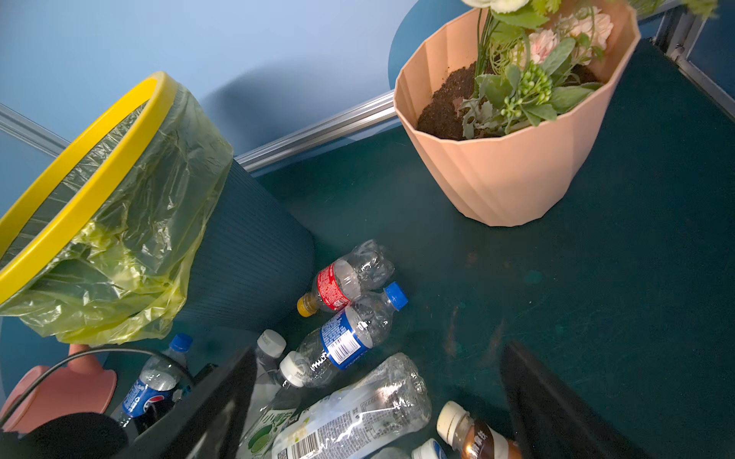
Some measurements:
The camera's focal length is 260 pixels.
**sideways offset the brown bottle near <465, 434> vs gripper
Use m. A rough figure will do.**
About 0.09 metres to the right.

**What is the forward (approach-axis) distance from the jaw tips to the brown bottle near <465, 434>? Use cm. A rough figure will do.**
6 centimetres forward.

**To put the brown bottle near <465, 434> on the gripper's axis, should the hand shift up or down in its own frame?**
The gripper should go down.

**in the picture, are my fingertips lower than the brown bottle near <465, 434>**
No.

